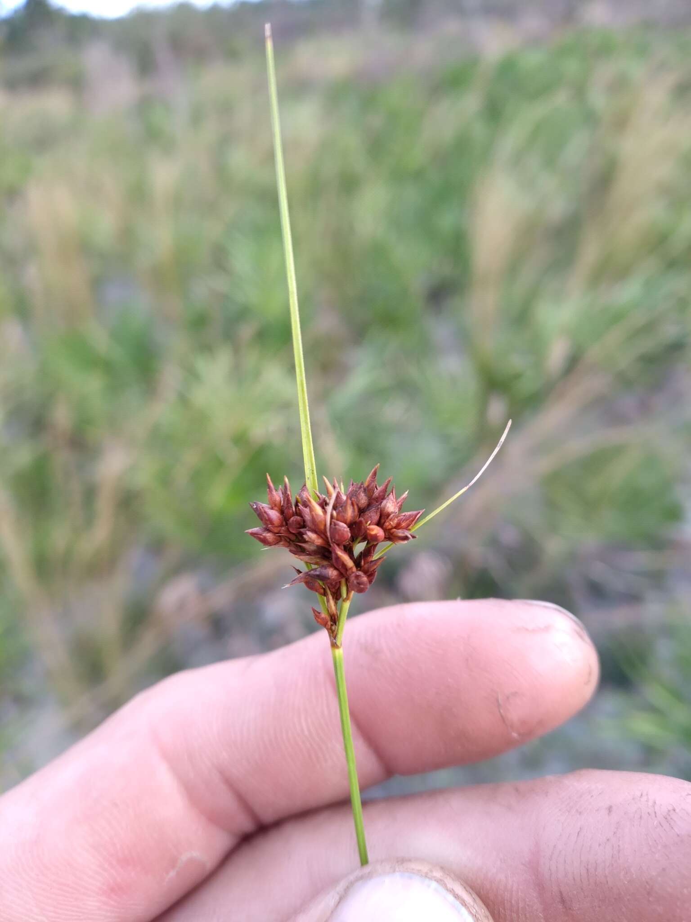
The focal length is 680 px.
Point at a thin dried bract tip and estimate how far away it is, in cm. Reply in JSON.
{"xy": [458, 493], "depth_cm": 7.7}
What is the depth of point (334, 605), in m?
0.085
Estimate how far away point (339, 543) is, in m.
0.080
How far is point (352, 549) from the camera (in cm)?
8.3
